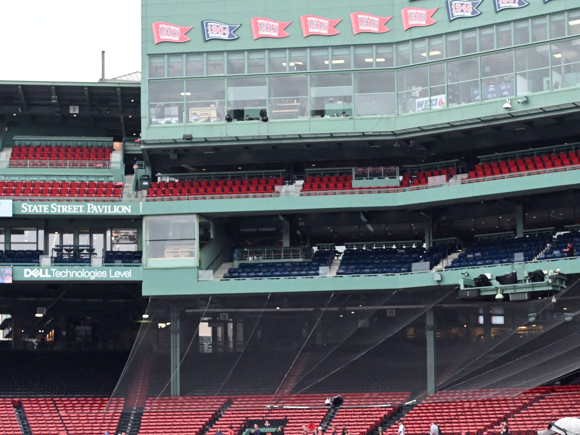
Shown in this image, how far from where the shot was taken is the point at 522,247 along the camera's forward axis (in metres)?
42.8

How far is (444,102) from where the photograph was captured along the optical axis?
144 feet

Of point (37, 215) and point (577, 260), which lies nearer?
point (577, 260)

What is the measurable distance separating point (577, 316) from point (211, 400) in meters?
15.0

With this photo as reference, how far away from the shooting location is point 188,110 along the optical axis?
46.4 m

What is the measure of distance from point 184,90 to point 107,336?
13366mm

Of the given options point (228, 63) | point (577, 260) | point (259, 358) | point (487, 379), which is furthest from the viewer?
point (228, 63)

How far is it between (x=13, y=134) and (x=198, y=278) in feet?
44.4

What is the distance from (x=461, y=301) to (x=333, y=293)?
6.06 meters

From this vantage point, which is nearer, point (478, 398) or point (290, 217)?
point (478, 398)

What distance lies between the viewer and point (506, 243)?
4359 centimetres

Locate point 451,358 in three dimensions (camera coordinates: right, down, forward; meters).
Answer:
(4.12, 3.61, 26.37)

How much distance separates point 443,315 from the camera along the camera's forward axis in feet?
93.8

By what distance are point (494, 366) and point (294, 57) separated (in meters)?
23.5

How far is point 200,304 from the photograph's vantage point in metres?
45.7

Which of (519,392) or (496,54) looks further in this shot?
(496,54)

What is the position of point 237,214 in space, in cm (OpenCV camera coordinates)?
(-228, -13, 4626)

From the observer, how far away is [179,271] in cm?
4550

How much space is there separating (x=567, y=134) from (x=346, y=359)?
65.8ft

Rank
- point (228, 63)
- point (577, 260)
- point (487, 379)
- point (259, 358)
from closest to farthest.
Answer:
point (487, 379), point (259, 358), point (577, 260), point (228, 63)

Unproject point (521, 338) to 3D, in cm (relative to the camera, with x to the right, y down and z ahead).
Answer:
(574, 300, 2561)

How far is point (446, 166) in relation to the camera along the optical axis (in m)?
46.1

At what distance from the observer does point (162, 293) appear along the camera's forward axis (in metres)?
45.1
